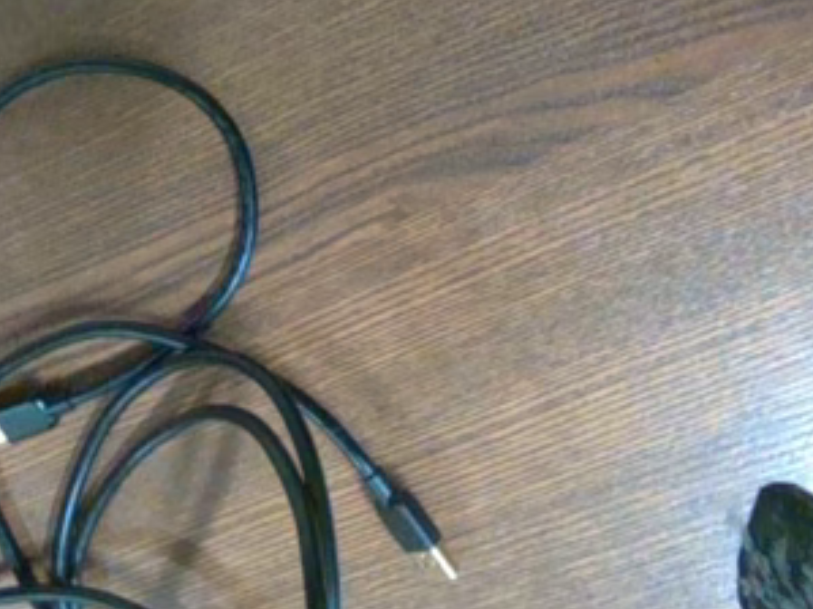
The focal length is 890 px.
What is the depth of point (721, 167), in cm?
26.9
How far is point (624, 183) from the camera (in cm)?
27.5
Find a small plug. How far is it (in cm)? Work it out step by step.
Location: (401, 512)
Opposite edges: (376, 475), (441, 572)
Span in pixels = √((441 - 376)² + (572 - 475)²) = 117 px
Physical span ≈ 3.8 cm
Distance = focal length · physical span / span in pixels = 890 · 3.8 / 117 = 28.9 cm
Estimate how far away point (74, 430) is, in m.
0.309
